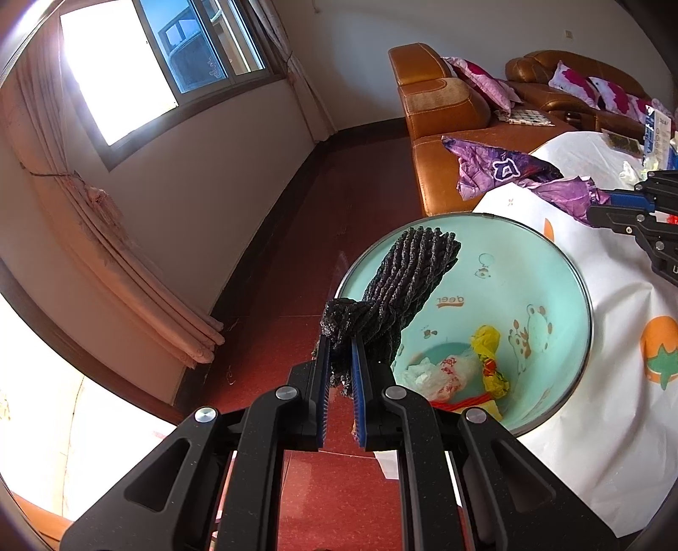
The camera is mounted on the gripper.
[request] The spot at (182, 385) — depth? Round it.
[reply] 82cm.
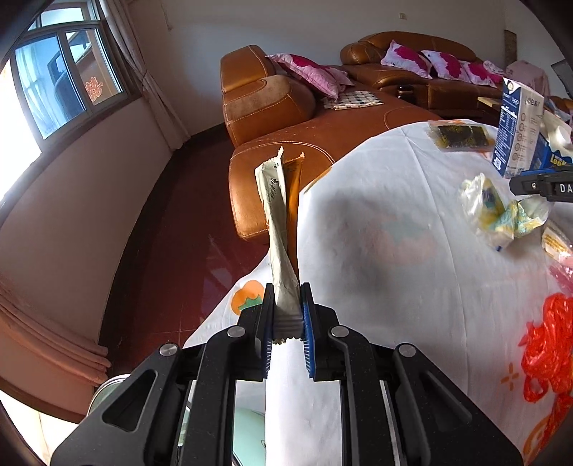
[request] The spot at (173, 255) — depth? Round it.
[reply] 119cm.
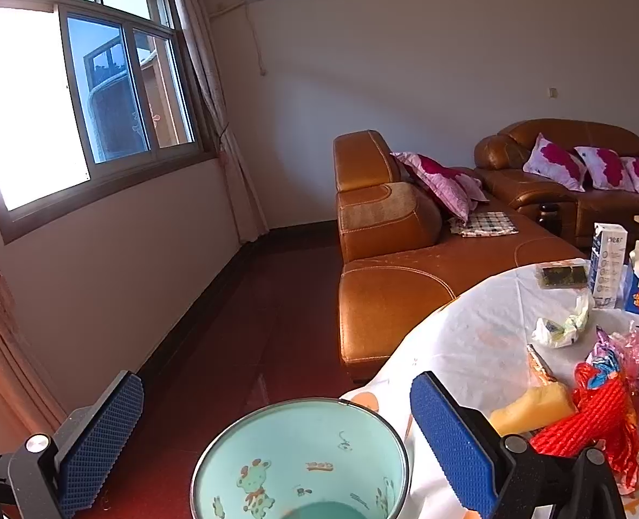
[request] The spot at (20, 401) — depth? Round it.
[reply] 56cm.
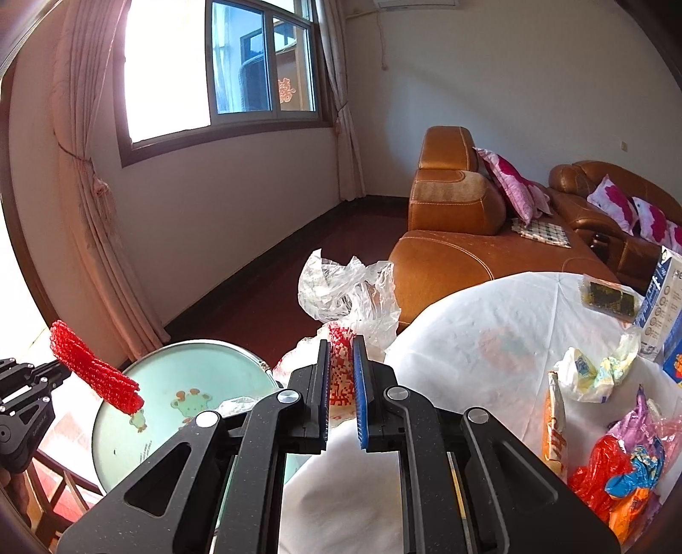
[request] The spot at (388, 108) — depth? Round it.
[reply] 210cm.
